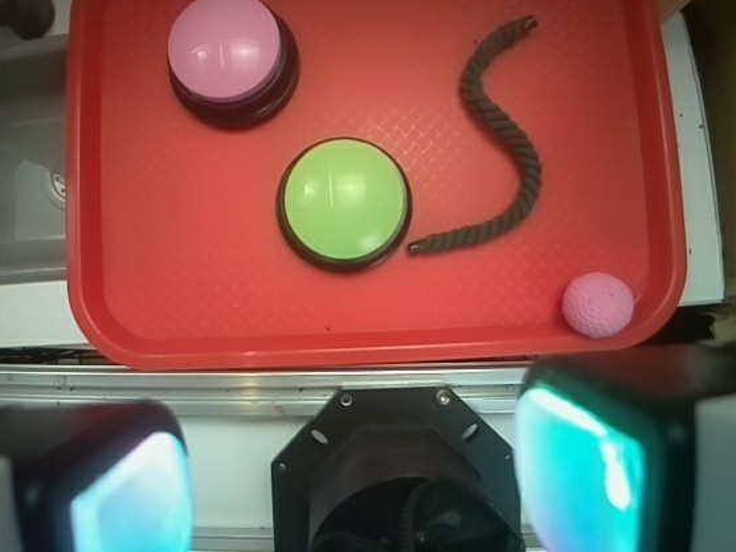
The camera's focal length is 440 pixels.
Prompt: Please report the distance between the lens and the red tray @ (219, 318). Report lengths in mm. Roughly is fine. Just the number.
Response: 292

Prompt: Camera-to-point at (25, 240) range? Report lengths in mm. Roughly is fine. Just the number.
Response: 299

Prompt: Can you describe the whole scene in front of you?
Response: You are looking down at a red tray with two round dome-topped buttons, one pink and one green, along with a curved dark rope and a pink dimpled ball. The tray sits on a white surface, with a grey basin-like area to the left. Below the tray there is a metal rail and a black mounting plate, and your gripper's fingers show at the lower left and right.

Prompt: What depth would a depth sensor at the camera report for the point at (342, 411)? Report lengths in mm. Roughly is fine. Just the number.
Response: 271

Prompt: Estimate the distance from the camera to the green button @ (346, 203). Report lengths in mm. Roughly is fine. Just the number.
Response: 262

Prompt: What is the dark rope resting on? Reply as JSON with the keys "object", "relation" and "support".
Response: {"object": "dark rope", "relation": "on", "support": "red tray"}

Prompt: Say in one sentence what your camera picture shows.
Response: A red tray holds a pink button, a green button, a dark piece of rope and a small pink dimpled ball, with your gripper at the bottom of the view.

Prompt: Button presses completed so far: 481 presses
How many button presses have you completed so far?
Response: 481 presses

